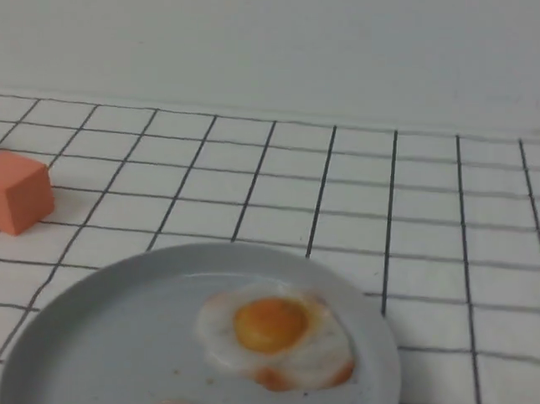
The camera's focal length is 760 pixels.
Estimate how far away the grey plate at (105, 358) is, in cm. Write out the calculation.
Physical size ≈ 18.7 cm
Opposite edges: (4, 369), (399, 369)
Apparent size = 399 − 4 = 395 px
Distance from the camera = focal length × physical size / apparent size = 760 × 18.7 / 395 = 36.0 cm
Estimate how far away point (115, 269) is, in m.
0.42
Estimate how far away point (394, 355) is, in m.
0.37
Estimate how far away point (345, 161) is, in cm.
55.6
